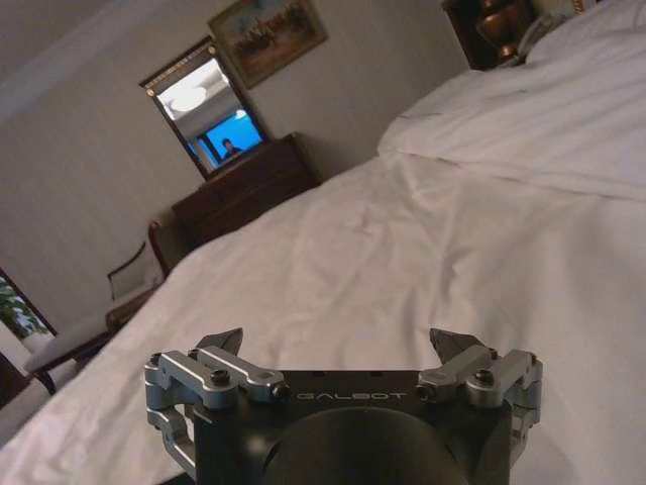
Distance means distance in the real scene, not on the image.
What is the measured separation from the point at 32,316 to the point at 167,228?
350.3 centimetres

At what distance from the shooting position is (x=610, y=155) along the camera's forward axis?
39.0 cm

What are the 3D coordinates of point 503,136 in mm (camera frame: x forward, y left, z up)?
(603, -284, 167)

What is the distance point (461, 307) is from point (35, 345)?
622.8 centimetres

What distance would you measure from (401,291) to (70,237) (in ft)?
13.89

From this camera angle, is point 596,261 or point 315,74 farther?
point 315,74

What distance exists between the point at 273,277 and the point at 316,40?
3.06m

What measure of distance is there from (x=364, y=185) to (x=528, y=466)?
2.883ft

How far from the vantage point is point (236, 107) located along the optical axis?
3.44m

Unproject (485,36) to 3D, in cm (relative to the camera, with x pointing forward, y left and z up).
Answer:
(213.2, -90.9, 113.9)

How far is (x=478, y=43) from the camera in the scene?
3.08 meters

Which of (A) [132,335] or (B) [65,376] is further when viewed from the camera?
(B) [65,376]

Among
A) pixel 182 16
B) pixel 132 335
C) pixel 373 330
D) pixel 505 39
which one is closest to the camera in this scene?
pixel 373 330

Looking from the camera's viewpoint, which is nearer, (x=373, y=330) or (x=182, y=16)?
(x=373, y=330)

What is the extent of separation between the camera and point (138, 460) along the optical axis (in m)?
0.47

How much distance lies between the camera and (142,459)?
0.46 m

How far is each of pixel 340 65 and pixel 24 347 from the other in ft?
15.80

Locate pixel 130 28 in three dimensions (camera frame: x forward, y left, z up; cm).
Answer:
(328.6, 157.5, 182.5)

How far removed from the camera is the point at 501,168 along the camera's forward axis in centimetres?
60.5

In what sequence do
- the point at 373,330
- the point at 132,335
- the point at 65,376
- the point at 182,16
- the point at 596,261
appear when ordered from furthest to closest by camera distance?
the point at 65,376 > the point at 182,16 > the point at 132,335 > the point at 373,330 > the point at 596,261

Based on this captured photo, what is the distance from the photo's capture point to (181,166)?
3627 millimetres

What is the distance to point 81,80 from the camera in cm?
341.3

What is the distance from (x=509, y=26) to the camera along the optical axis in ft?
6.72
